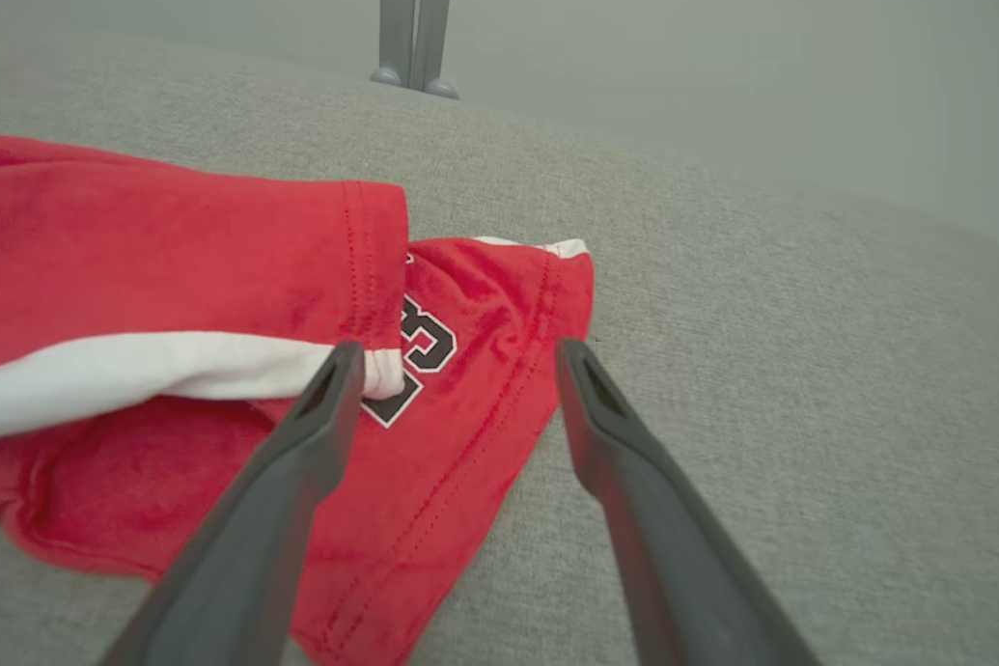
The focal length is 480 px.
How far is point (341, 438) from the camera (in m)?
0.090
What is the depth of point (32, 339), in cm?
10.1
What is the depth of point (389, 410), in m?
0.141
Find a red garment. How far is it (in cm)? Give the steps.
Location: (66, 281)
Opposite edges: (101, 570), (218, 175)
Size in pixels = sqrt((218 - 101)^2 + (570 - 175)^2) = 412 px
True size ≈ 10.5 cm
Depth = focal length * true size / size in pixels = 480 * 10.5 / 412 = 12.2 cm
